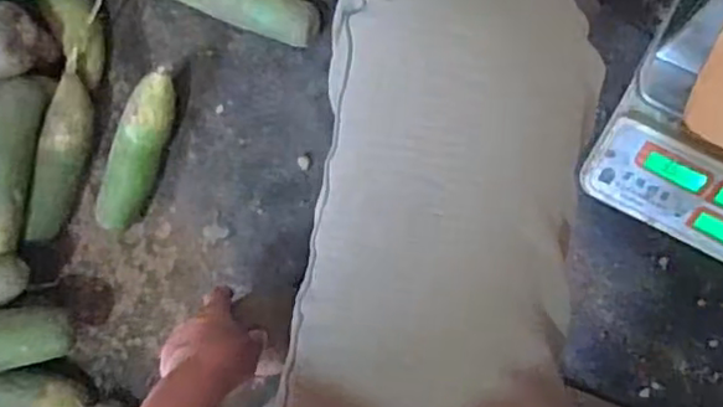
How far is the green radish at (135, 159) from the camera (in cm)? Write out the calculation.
Edges: (166, 65), (111, 232)
Real size ≈ 18.2 cm
Apparent size = √((166 - 111)² + (232 - 65)²) = 176 px
Focal length ≈ 750 px
Distance = focal length · real size / apparent size = 750 · 18.2 / 176 = 77.6 cm
